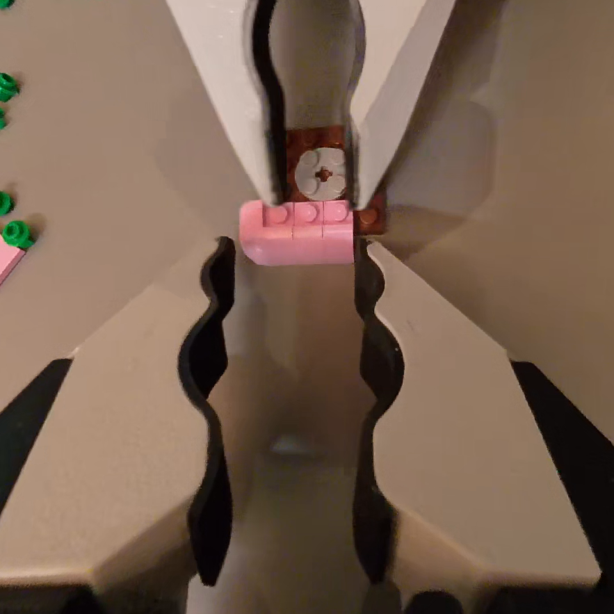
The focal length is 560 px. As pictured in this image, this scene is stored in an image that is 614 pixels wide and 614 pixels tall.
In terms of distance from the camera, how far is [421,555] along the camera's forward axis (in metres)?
0.068

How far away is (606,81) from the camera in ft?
0.523

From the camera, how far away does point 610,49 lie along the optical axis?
0.530ft

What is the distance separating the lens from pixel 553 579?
6.4 centimetres

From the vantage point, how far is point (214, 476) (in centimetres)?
7.5

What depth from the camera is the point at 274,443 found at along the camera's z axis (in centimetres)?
14.6

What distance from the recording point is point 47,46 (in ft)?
0.596

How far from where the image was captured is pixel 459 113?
0.531 feet

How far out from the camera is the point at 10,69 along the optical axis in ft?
0.594
